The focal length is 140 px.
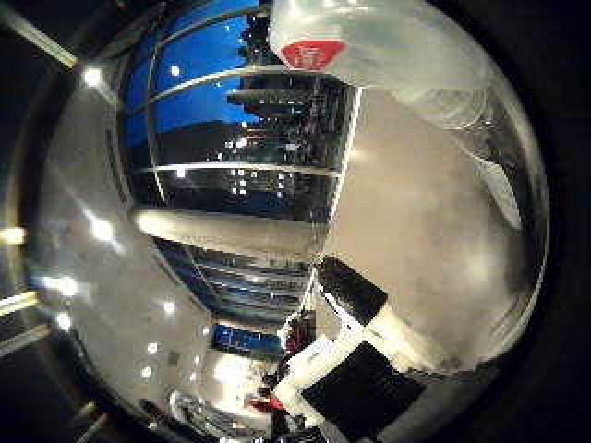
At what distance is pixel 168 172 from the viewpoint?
111.03 inches

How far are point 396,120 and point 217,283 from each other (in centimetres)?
508.7

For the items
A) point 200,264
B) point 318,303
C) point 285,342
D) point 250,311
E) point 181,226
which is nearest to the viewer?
point 318,303

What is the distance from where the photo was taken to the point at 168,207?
6.678 feet

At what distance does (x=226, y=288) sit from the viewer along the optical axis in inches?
184.16

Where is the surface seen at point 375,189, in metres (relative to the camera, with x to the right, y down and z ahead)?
(0.235, -0.085, 0.367)

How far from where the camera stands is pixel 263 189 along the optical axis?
327.9cm

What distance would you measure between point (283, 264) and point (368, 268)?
3429 mm

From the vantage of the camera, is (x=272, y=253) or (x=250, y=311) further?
(x=250, y=311)

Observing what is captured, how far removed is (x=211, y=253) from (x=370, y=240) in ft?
13.26

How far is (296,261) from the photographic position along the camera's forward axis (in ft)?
6.36

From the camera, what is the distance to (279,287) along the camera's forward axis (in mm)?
4036

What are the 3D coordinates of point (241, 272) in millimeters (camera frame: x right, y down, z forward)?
(-1402, 1417, 3411)

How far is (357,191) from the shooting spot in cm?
49.9

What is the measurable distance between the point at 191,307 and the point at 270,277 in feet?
12.69

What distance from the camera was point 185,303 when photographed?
3.72m

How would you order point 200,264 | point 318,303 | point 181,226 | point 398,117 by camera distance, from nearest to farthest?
point 398,117 < point 318,303 < point 181,226 < point 200,264

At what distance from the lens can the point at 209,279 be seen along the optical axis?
12.777ft

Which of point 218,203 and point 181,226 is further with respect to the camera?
point 218,203

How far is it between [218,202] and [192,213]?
5.119ft

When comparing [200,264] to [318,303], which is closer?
[318,303]

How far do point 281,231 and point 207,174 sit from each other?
2.50 meters

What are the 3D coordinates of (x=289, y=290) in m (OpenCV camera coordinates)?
(-0.166, 2.222, 4.013)
